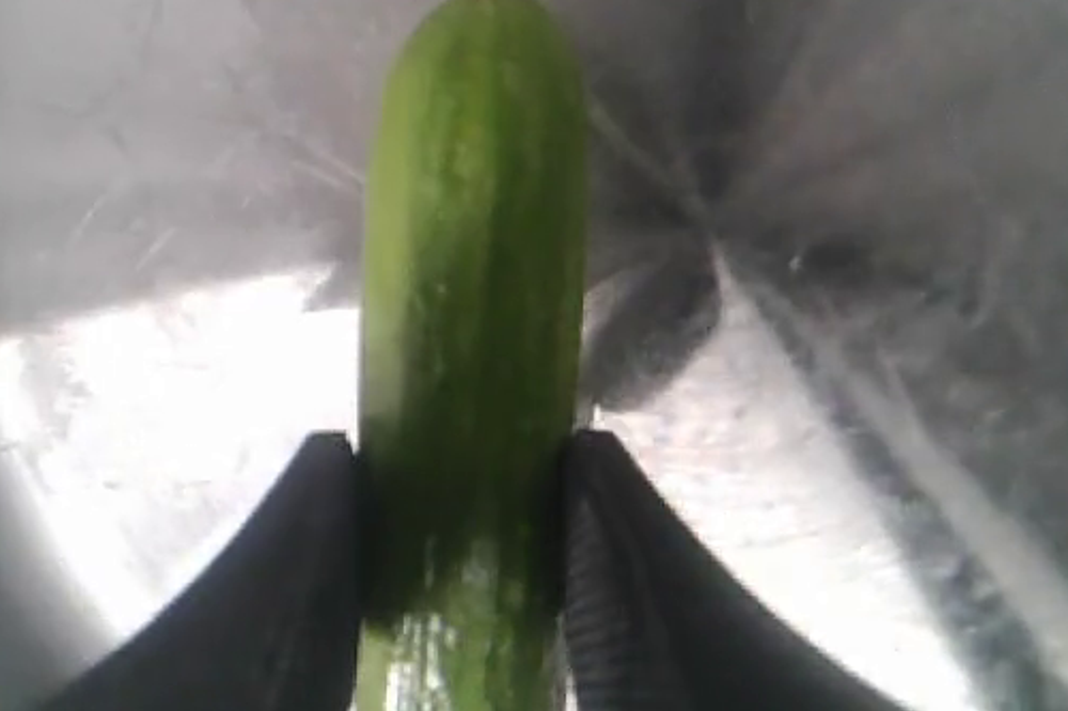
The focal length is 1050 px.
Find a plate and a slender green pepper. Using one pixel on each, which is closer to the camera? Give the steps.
Plate: pixel (90, 84), depth ≈ 14.7 cm
Slender green pepper: pixel (475, 278), depth ≈ 10.3 cm
Comparison: 10.3 < 14.7
Closer: slender green pepper
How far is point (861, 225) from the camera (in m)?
0.129
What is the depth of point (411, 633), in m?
0.105
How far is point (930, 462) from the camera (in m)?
0.134
